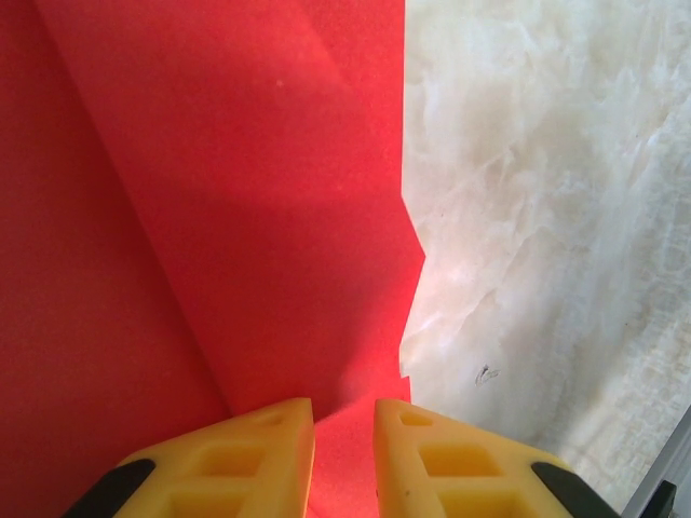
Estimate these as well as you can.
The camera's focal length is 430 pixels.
How far apart, point to point, are the paper at (216,216) and the point at (178,394)? Round it.
0.03 metres
Find the distance between the paper at (216,216) and the camera. Round it.
0.07 metres
Could you check which is nearer to the camera, the point at (83,214) or the point at (556,406)?
The point at (83,214)
Please estimate how far the point at (512,358) lies from the point at (83,214). Round it.
0.14 metres
Report the depth value at the point at (120,242). Round it.
0.06 metres
How far do you reckon the point at (164,118) is from the point at (556,406)? Round it.
0.20 metres
Tell me the distance between the camera and the point at (512,358). Round it.
0.15 metres
